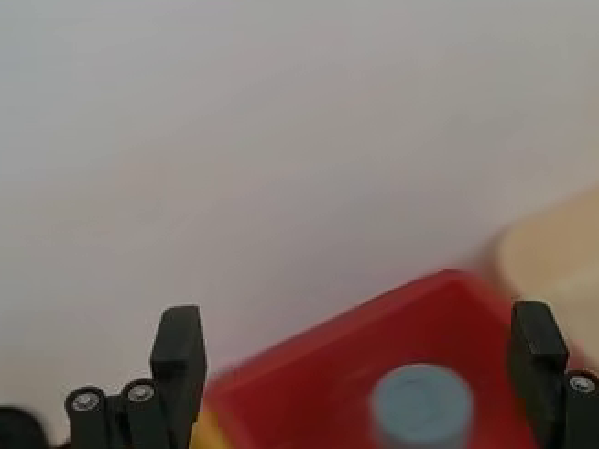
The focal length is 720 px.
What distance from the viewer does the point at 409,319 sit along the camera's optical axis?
47.4 cm

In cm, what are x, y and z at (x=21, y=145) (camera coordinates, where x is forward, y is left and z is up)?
(30.3, 11.3, 3.2)

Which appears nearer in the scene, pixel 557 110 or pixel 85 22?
pixel 85 22

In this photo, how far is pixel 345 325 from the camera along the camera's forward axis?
0.455 meters

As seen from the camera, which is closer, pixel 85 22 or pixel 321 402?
pixel 85 22

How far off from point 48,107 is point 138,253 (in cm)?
8.5

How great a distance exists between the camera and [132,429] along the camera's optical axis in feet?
0.492

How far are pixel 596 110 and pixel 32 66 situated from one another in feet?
1.361

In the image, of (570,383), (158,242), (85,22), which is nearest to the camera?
(570,383)

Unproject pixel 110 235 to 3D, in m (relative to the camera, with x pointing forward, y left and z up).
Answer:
(0.344, 0.088, -0.006)

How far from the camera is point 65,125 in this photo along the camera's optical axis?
12.21 inches

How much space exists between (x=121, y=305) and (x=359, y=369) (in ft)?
0.564

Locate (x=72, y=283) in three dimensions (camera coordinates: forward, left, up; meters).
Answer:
(0.342, 0.105, -0.028)

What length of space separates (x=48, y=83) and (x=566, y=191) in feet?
1.349

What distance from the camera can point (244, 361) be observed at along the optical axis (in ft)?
1.400

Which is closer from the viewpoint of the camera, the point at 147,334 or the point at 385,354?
the point at 147,334

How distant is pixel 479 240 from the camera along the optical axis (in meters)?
0.520

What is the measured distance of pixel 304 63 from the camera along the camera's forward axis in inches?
14.50

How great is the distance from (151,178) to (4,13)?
96mm

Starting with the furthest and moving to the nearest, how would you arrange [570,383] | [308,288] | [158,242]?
1. [308,288]
2. [158,242]
3. [570,383]

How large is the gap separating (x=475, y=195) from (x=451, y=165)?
40 mm

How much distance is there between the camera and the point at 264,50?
0.352 metres

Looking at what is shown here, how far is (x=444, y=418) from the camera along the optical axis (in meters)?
0.369
